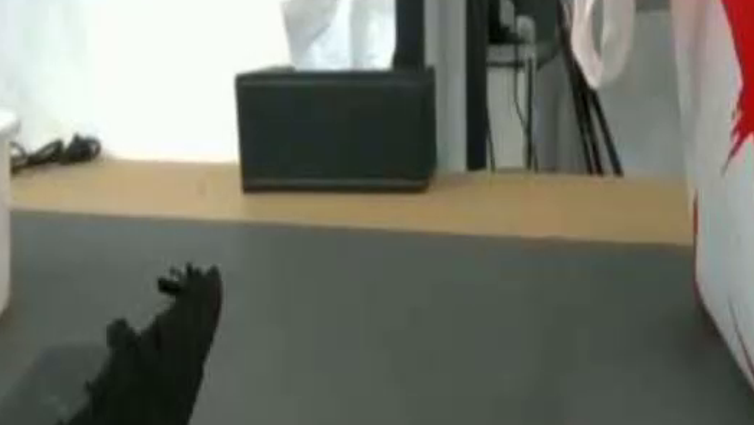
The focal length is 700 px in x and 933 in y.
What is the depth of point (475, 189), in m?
0.761
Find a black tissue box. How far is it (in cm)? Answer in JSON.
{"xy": [320, 131], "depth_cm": 73.7}
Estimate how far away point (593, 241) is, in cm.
57.8
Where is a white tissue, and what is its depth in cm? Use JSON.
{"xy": [338, 23], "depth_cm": 76.9}
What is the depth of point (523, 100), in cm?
184.9
